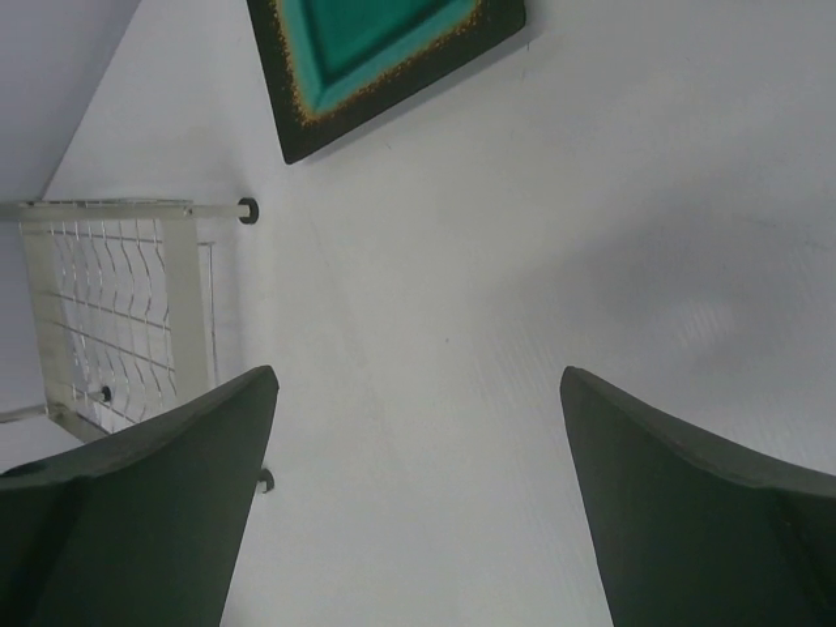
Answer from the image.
- Should you shift left or right to be lined up with the teal plate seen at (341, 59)?
- left
- Along the direction of approach, how far does the teal plate lie ahead of the tips?
- approximately 28.5 centimeters
